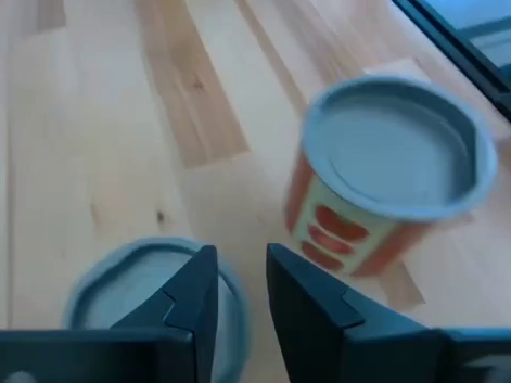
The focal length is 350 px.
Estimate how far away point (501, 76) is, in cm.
20.2
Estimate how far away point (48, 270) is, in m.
0.17
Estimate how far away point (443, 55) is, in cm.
21.6
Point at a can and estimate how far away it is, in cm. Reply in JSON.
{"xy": [394, 173], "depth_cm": 11.8}
